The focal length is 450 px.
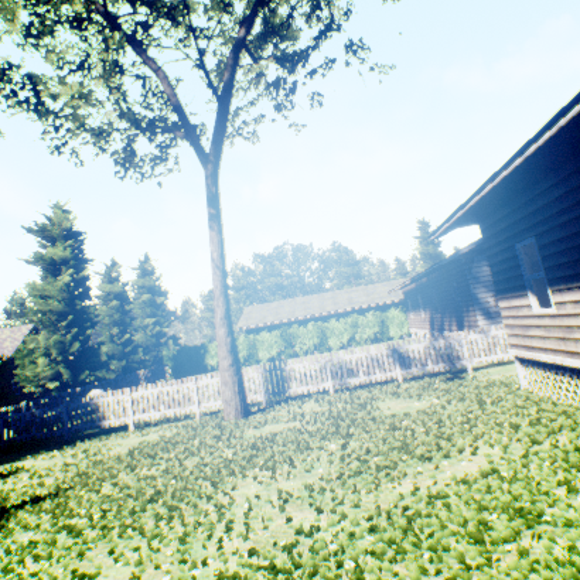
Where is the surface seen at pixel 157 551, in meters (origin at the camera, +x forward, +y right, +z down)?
(6.32, -1.67, 3.26)

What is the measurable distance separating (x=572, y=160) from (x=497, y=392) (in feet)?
22.6

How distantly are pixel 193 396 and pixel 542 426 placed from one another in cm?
1214

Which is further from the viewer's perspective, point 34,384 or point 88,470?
point 34,384

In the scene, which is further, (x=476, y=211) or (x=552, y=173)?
(x=476, y=211)

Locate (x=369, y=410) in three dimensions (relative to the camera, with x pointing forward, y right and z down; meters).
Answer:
(12.54, 2.16, 3.14)

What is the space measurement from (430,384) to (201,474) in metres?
8.38

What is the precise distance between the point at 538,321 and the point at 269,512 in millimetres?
6917

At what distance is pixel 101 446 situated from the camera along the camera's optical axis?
605 inches

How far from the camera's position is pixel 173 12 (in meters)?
17.7

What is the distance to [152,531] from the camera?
709 cm

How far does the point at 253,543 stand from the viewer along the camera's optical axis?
601cm

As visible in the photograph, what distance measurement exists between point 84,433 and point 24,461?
3.97 meters

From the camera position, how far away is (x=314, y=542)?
5.62m

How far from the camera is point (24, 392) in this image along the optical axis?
160 ft

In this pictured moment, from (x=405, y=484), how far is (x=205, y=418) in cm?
1068

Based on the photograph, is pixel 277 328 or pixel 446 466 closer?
pixel 446 466

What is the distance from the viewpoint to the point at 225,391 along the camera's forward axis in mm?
15325

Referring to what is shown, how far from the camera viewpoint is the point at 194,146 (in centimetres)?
1572

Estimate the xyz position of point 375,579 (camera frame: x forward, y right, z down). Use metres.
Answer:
(4.67, 0.83, 2.70)

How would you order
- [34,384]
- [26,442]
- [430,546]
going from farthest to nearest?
[34,384] > [26,442] > [430,546]

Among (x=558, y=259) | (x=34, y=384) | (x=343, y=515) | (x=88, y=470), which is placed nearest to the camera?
(x=343, y=515)

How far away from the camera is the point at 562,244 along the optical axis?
26.6 ft
